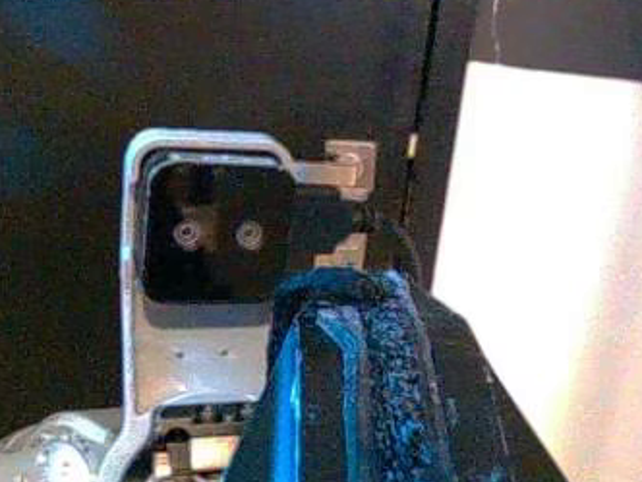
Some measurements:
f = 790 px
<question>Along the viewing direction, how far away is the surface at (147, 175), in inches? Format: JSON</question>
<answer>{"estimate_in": 7.7}</answer>
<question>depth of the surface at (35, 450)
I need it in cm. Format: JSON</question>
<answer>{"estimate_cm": 28.3}</answer>
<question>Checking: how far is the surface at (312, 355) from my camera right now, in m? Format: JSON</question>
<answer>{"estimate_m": 0.083}</answer>
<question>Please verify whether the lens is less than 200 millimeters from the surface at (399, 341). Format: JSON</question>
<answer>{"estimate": true}</answer>
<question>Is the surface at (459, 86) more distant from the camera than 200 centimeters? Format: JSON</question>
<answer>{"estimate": false}</answer>
